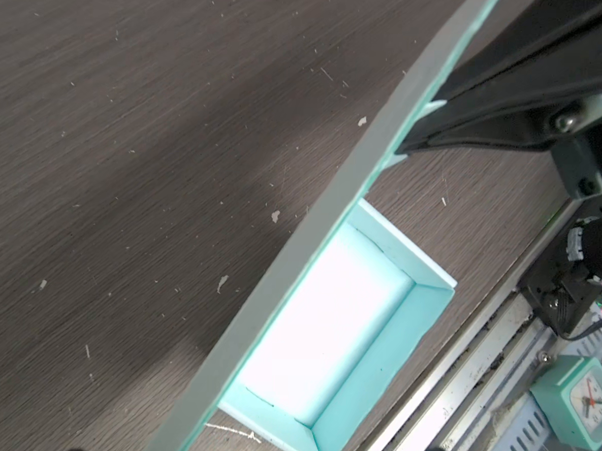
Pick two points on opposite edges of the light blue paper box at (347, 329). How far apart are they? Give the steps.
Physical size ≈ 16.6 cm
Opposite edges: (268, 440), (411, 241)
Size in pixels = sqrt((411 - 268)^2 + (440 - 241)^2) = 245 px
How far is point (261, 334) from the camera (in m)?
0.095
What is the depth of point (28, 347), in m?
0.246
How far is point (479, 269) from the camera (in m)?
0.351
